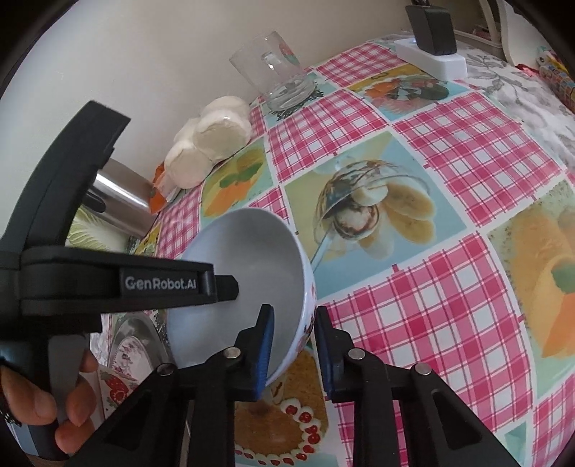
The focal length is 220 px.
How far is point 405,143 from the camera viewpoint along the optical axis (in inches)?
5.93

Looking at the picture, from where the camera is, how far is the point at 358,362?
0.068 meters

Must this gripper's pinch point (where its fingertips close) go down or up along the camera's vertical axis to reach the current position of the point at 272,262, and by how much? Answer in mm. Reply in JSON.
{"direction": "up", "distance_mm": 31}

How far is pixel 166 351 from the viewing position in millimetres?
124

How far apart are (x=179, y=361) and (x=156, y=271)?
9.1 cm

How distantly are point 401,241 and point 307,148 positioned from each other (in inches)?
5.45

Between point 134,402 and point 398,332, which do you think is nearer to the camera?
point 134,402

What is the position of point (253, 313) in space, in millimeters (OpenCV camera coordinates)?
(-24, 39, 137)

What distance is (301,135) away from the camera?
223 mm

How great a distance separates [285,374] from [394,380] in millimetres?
94

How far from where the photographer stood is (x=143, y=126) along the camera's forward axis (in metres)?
0.371

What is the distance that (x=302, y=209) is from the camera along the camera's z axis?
184mm

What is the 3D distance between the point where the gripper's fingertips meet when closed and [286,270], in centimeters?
2.7

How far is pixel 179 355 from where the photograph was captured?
12.1 centimetres

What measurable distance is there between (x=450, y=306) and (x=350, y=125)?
18.6 cm

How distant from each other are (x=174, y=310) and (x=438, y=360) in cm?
17.4

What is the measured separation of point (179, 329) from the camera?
0.133m

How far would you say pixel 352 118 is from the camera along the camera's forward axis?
0.632ft

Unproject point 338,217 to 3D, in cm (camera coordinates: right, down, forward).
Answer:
(3.5, -2.7, 16.1)

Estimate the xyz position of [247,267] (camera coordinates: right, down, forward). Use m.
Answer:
(-0.030, 0.010, 0.150)

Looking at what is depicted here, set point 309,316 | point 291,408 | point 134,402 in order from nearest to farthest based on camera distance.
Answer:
point 134,402
point 309,316
point 291,408

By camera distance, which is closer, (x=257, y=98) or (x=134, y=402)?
(x=134, y=402)

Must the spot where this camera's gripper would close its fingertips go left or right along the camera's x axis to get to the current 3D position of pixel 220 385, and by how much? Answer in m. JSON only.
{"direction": "left", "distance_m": 0.022}

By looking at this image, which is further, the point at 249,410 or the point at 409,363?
the point at 249,410

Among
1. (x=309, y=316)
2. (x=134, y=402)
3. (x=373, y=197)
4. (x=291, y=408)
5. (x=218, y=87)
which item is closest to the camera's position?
(x=134, y=402)

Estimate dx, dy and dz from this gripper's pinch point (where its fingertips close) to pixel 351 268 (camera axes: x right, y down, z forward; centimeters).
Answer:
(3.8, -2.6, 1.3)

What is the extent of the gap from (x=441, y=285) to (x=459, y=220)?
0.045m
